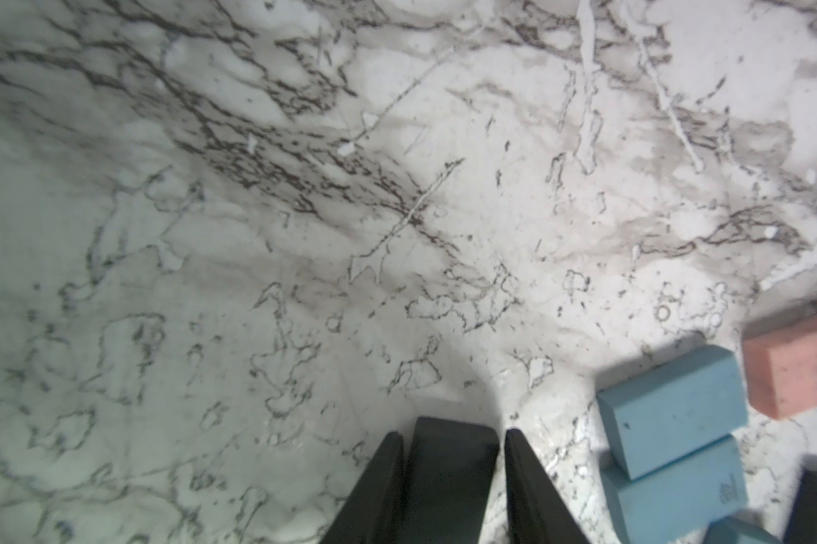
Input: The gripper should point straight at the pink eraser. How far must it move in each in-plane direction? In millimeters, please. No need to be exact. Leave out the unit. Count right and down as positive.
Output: [116, -17]
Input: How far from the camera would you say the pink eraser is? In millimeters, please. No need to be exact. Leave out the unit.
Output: 101
